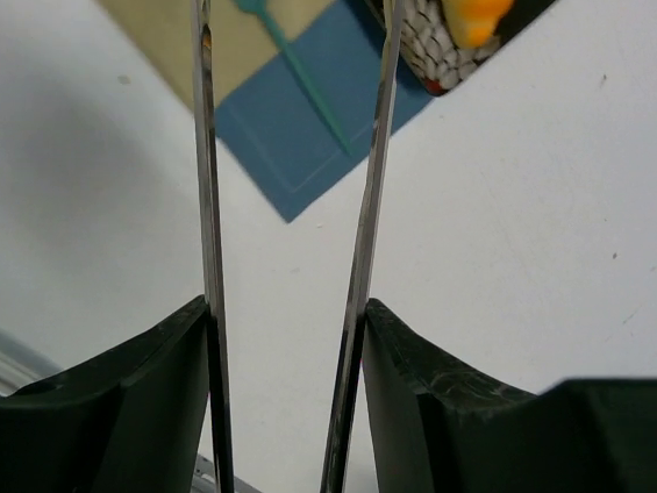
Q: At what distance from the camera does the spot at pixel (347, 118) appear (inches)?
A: 14.2 inches, roughly.
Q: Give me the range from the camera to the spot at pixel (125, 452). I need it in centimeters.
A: The spot at pixel (125, 452) sits about 7.2 centimeters away.
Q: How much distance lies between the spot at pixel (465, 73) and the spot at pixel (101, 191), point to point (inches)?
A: Close to 11.2 inches.
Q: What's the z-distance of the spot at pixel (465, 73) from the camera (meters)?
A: Looks like 0.350 meters.
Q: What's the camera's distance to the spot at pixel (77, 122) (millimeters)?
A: Somewhere near 302 millimeters.
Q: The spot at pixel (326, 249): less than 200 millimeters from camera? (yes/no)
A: No.
